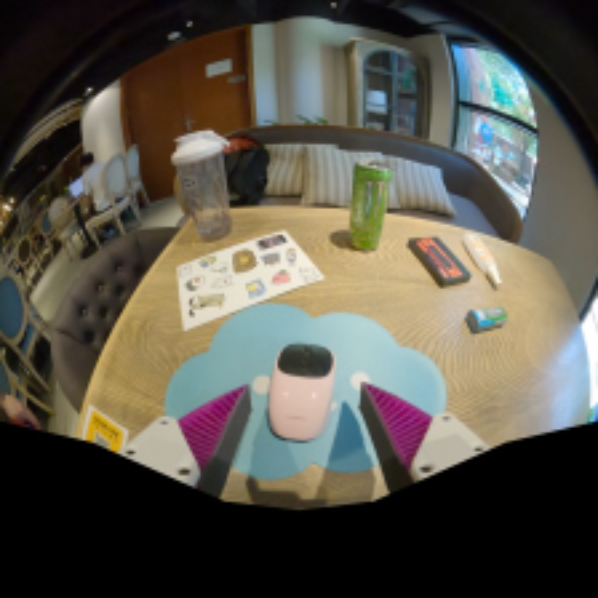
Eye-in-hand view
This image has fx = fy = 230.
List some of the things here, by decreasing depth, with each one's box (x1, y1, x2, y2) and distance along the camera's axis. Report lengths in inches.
- white chair: [125, 144, 150, 206], 82.3 in
- striped pillow: [264, 144, 312, 198], 44.2 in
- black backpack: [224, 144, 270, 206], 41.8 in
- striped pillow: [302, 147, 382, 208], 38.8 in
- striped pillow: [384, 155, 457, 216], 37.0 in
- white tube: [465, 232, 502, 288], 14.4 in
- black rectangular box: [408, 238, 470, 286], 14.1 in
- white sticker sheet: [176, 230, 323, 331], 13.6 in
- clear plastic shaker bottle: [171, 131, 232, 240], 12.1 in
- green bottle: [350, 163, 392, 251], 11.6 in
- blue cloud-shaped mat: [166, 304, 446, 481], 10.7 in
- small battery: [467, 307, 507, 334], 10.0 in
- pink computer mouse: [270, 344, 334, 440], 8.0 in

